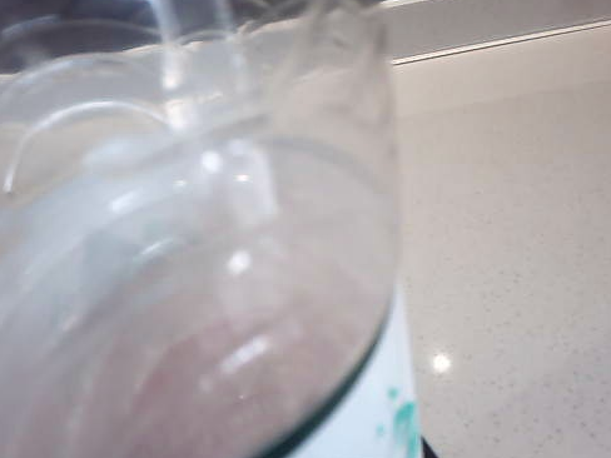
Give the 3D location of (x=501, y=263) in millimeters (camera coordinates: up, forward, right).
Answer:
(-16, 265, 92)

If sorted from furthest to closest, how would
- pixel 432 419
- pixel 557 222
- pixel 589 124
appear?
pixel 589 124
pixel 557 222
pixel 432 419

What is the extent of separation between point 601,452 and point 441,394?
2.11 inches

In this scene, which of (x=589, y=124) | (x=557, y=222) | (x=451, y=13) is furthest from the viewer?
(x=451, y=13)

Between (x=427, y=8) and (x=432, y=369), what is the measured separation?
39.3cm

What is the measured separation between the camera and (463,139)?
38.3 centimetres

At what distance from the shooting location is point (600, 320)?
0.733 ft

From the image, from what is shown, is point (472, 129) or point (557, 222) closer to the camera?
point (557, 222)

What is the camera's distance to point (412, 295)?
0.26 meters

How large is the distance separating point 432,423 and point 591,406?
5.3 centimetres

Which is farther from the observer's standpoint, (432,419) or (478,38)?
(478,38)

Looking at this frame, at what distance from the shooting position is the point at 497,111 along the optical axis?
412 mm

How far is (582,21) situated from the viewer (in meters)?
0.52

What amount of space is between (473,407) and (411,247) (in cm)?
10.4

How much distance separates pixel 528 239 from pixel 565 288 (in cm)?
3.9

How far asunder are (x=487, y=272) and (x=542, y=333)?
4.5 cm

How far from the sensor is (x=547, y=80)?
44.6 cm

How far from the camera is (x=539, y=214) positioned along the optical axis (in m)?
0.29

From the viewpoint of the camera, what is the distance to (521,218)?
293 millimetres

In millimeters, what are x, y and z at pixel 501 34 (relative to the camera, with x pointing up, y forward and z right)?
(181, 523, 182)

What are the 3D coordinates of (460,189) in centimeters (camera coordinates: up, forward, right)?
(2.3, 32.9, 9.0)

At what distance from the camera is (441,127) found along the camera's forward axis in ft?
1.34

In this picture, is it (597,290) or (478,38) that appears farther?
(478,38)
